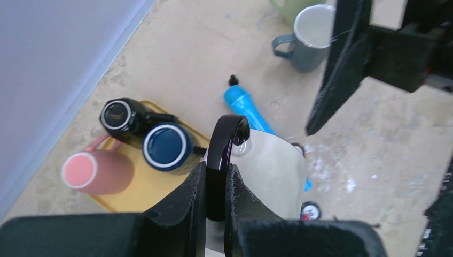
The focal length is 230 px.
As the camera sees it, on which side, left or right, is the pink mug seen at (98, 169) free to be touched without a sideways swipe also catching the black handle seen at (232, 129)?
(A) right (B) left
B

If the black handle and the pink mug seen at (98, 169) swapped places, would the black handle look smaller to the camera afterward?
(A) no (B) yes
B

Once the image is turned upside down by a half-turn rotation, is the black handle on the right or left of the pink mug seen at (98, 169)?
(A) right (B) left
B

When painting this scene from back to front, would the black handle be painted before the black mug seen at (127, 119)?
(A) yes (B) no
B

